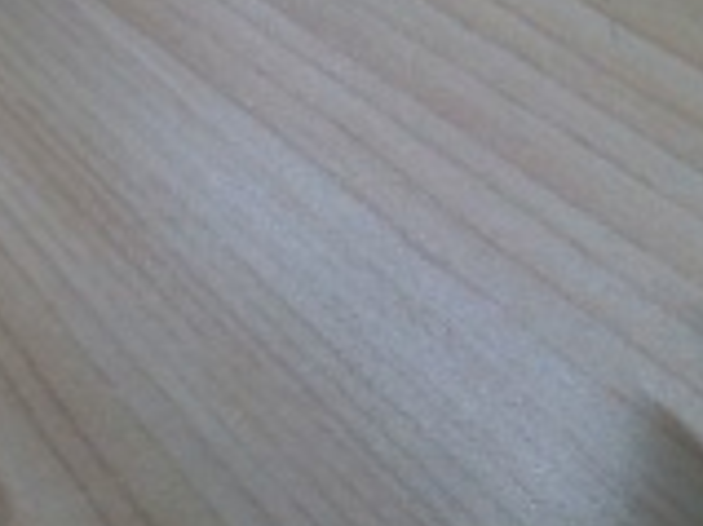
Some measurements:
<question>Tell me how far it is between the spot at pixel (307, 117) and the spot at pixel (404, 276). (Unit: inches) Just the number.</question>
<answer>1</answer>
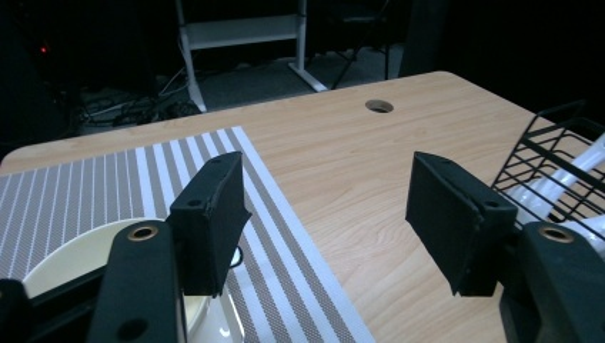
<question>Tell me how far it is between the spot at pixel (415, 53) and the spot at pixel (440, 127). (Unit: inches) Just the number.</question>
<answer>46</answer>
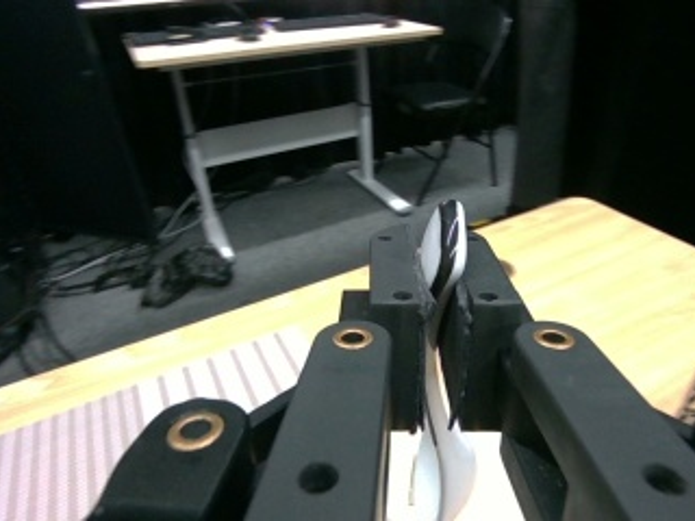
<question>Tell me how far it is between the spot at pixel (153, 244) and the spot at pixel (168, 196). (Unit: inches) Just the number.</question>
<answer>18</answer>
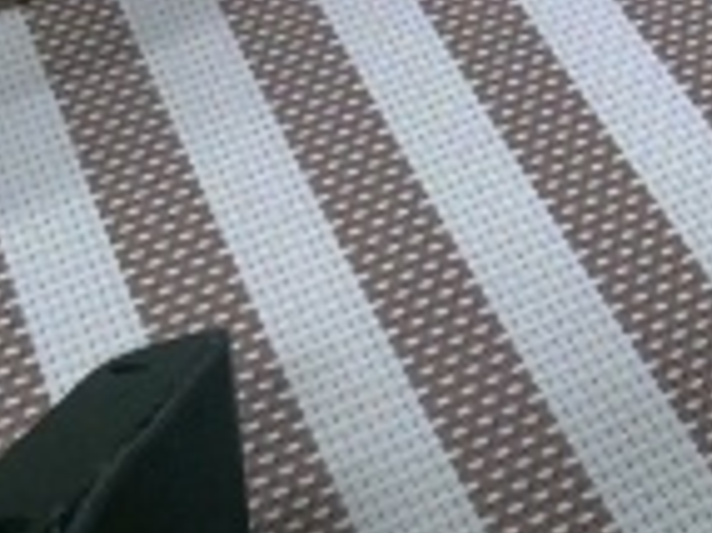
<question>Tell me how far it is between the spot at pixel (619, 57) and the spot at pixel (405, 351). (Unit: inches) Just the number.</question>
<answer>2</answer>
